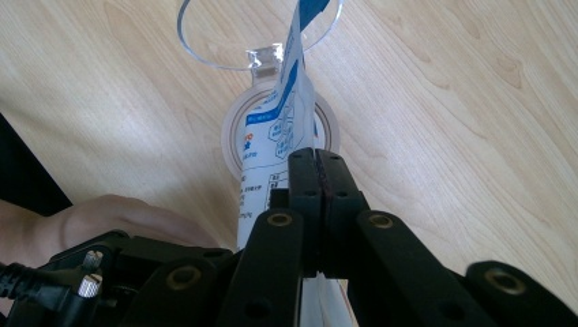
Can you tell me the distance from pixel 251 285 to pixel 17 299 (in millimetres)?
85

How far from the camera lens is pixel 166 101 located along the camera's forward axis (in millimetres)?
283

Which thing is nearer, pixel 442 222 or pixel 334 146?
pixel 334 146

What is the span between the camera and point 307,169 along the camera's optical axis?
0.323 ft

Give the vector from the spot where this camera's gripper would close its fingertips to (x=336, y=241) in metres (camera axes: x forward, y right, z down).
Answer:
(-0.028, 0.005, 0.016)

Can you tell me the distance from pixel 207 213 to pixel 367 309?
0.23m

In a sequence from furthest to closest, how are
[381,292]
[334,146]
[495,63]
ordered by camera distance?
[495,63], [334,146], [381,292]

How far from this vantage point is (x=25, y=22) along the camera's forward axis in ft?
0.91

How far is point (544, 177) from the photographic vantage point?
30.3 centimetres

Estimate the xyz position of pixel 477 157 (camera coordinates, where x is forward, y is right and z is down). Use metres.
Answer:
(0.300, 0.193, -0.006)

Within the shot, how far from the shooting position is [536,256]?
30.3 centimetres

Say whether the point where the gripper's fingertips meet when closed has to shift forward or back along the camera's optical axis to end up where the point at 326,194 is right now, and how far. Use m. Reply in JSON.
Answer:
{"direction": "back", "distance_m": 0.028}

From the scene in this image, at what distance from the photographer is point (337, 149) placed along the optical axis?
20.0cm

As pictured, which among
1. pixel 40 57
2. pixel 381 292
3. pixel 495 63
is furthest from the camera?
pixel 495 63

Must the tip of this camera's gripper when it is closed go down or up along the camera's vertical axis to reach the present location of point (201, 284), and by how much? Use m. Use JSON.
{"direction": "down", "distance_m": 0.016}

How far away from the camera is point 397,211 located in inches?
11.61

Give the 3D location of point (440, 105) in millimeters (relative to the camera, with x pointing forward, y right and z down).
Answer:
(298, 154, -58)

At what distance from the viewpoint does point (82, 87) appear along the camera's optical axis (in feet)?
0.92

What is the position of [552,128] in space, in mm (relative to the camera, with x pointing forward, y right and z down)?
(304, 273, -36)

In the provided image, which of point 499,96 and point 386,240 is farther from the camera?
point 499,96

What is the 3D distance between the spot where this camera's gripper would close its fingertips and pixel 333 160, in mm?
12

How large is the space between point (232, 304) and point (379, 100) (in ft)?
0.91

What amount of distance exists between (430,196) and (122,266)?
0.27 m

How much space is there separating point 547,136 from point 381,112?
17.7 centimetres

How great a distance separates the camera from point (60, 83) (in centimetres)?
27.8

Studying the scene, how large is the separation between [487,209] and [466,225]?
0.089 feet

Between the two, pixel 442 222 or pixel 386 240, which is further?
pixel 442 222
